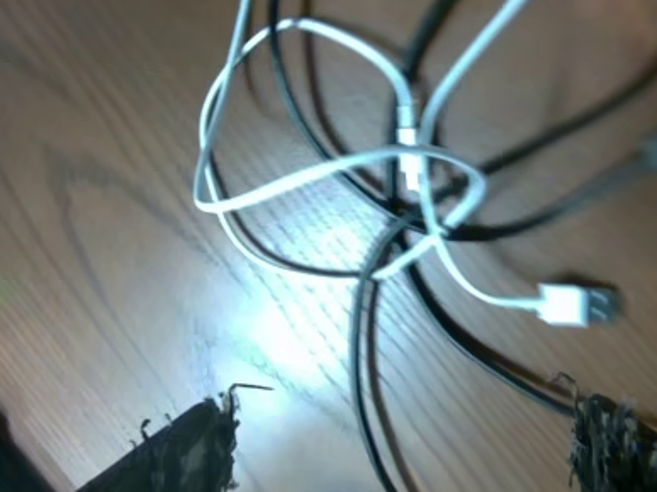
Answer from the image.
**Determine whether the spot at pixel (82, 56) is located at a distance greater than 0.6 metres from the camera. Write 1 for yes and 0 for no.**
0

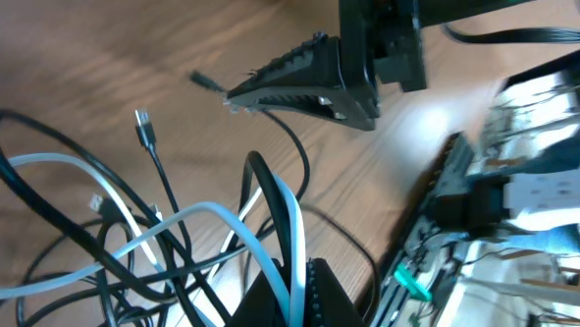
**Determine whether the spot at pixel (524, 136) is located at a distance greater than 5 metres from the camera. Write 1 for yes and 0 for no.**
0

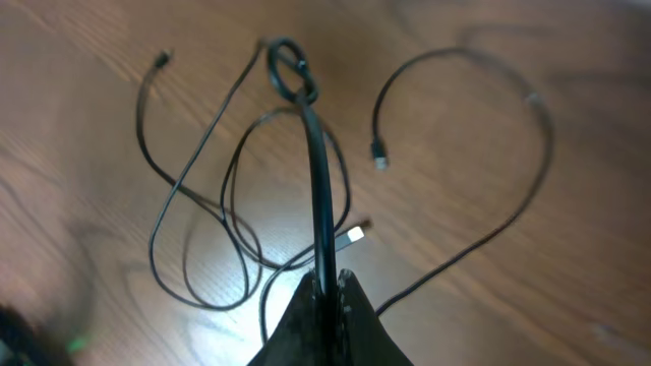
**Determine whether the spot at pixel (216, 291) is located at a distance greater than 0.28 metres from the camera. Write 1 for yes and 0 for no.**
1

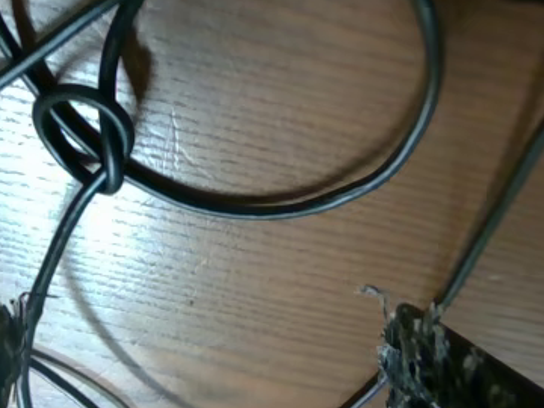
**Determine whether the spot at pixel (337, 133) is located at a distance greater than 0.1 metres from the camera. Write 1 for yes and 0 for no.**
1

